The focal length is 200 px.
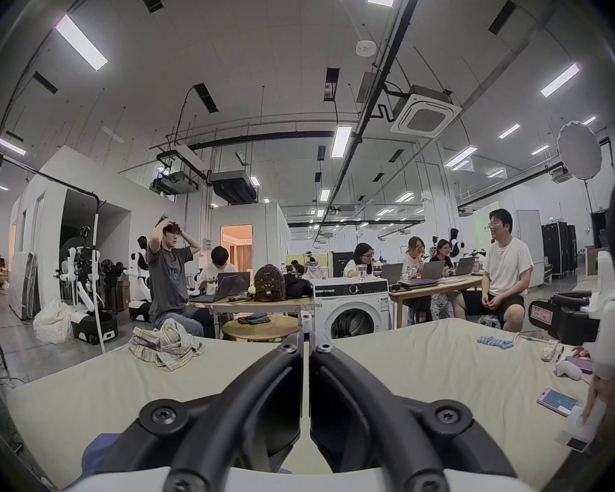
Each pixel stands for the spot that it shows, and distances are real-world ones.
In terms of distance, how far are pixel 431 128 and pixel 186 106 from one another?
5902 millimetres

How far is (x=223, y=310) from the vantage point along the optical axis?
145.6 cm

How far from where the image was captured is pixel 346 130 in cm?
329.8

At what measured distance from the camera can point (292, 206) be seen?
886.5cm

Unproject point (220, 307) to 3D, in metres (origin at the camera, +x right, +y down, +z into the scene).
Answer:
(-0.672, 0.475, 1.421)

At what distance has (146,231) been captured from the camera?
13.203 ft

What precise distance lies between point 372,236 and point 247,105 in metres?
7.053

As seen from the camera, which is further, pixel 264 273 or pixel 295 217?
pixel 295 217

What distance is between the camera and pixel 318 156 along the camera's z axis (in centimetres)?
727.3

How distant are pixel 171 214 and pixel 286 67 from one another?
504.2 centimetres

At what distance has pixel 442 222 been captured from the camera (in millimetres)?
5604

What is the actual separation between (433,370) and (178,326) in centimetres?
107.0

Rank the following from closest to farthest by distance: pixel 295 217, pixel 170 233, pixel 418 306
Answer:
pixel 170 233
pixel 418 306
pixel 295 217

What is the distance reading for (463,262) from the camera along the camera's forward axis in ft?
6.120

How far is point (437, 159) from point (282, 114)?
17.846 ft

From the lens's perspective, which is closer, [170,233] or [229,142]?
[170,233]

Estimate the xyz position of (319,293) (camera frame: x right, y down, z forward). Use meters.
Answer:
(0.087, 0.345, 1.441)

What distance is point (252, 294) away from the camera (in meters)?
1.478

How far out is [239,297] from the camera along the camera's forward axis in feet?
4.921

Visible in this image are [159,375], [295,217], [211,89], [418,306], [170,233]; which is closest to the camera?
[159,375]

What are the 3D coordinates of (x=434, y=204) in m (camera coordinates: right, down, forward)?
(4.219, -1.360, 5.740)

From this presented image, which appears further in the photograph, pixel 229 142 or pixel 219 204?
pixel 219 204

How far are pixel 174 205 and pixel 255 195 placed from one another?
267.1cm
